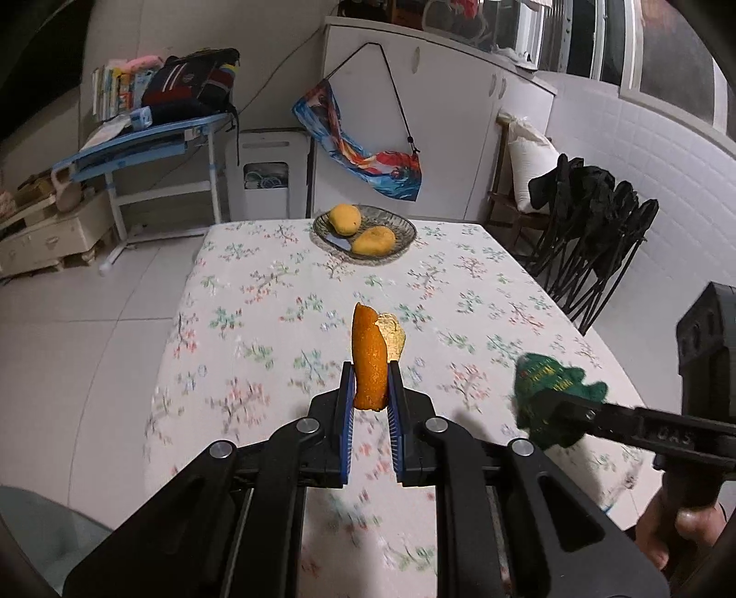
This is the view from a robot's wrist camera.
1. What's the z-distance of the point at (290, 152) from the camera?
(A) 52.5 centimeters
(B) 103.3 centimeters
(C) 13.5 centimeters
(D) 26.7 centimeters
(B) 103.3 centimeters
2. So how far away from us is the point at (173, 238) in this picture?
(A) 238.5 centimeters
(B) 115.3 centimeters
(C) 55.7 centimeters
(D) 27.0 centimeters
(B) 115.3 centimeters
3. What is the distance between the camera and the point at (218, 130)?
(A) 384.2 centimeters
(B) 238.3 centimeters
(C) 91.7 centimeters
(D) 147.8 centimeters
(C) 91.7 centimeters
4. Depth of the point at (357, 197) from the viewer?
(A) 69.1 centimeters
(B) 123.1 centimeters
(B) 123.1 centimeters
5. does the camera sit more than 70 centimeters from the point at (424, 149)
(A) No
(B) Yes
(B) Yes
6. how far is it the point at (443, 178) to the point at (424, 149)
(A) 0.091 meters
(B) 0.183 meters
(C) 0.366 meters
(B) 0.183 meters
